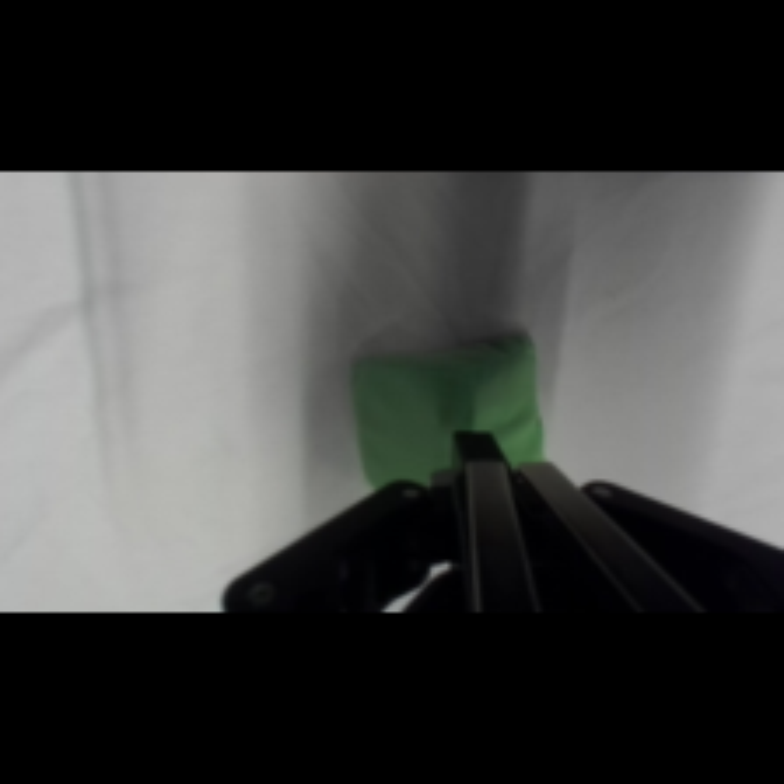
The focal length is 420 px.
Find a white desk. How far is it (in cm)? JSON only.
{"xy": [176, 351], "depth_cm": 22.1}
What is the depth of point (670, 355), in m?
0.236
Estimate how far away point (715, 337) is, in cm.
23.5
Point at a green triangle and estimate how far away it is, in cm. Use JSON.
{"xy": [439, 407], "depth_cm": 19.1}
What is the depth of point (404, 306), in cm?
22.2
